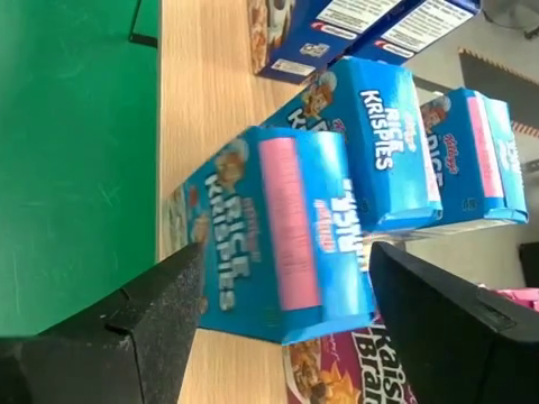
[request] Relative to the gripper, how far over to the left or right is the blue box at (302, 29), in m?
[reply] right by 0.015m
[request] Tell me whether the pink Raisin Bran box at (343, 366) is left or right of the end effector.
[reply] right
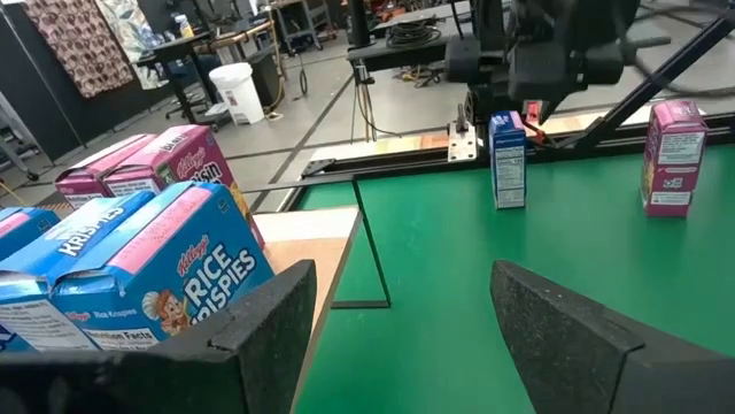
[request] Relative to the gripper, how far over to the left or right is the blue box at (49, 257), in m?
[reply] left by 0.143m
